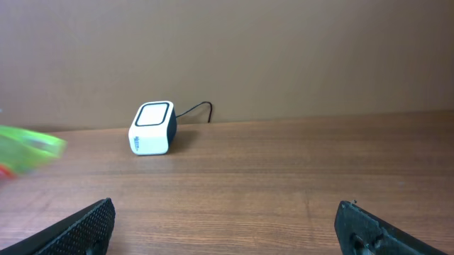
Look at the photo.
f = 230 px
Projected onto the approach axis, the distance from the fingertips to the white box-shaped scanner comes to 386 mm.
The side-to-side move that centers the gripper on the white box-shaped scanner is 159 mm left.
